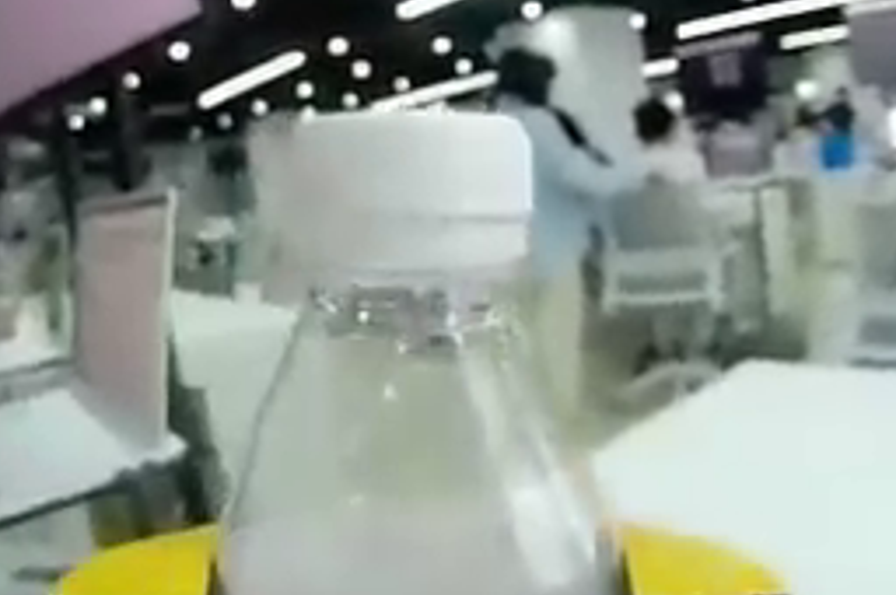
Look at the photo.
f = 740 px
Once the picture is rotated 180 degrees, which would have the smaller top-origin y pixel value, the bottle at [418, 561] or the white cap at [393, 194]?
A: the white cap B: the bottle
B

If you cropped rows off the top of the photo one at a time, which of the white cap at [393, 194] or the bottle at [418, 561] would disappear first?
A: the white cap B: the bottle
A

